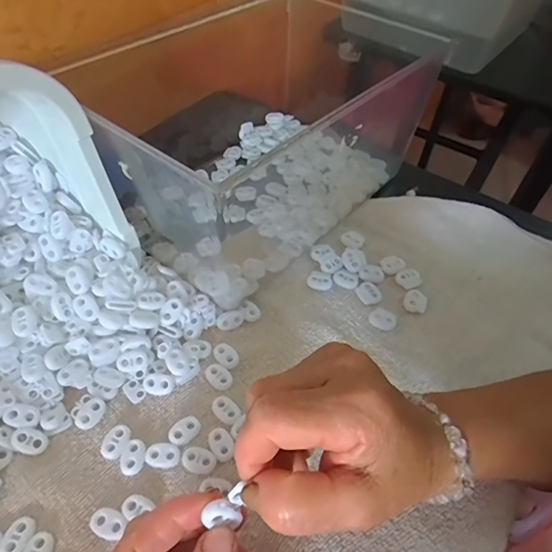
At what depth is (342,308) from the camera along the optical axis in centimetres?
37.2

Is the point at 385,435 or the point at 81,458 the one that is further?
the point at 81,458

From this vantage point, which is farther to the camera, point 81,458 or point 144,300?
point 144,300

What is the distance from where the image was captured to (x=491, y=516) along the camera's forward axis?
10.85 inches

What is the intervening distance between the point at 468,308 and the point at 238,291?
200 mm

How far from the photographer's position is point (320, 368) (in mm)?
203

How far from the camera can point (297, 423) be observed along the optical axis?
17.8 centimetres

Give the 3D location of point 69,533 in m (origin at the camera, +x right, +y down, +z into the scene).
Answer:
(-0.122, 0.153, 0.258)

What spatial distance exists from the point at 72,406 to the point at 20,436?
3.5 centimetres

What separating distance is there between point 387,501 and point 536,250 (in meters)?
0.34

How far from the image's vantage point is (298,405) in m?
0.18

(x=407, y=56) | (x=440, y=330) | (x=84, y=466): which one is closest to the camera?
(x=84, y=466)

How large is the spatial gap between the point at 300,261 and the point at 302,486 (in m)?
0.24

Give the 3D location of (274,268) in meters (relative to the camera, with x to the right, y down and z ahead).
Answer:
(-0.001, -0.006, 0.388)

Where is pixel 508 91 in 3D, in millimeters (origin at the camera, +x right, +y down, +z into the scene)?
(348, -275, 648)

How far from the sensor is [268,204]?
17.22 inches

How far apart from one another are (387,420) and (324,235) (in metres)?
0.25

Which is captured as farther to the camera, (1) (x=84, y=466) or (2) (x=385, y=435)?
(1) (x=84, y=466)

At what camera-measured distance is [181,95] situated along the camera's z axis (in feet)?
2.13

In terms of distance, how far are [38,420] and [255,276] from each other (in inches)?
7.46

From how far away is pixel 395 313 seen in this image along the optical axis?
367 millimetres

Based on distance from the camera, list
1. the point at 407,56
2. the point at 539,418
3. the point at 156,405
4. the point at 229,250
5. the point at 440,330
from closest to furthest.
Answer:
the point at 539,418 < the point at 156,405 < the point at 440,330 < the point at 229,250 < the point at 407,56

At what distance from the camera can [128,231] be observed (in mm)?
345
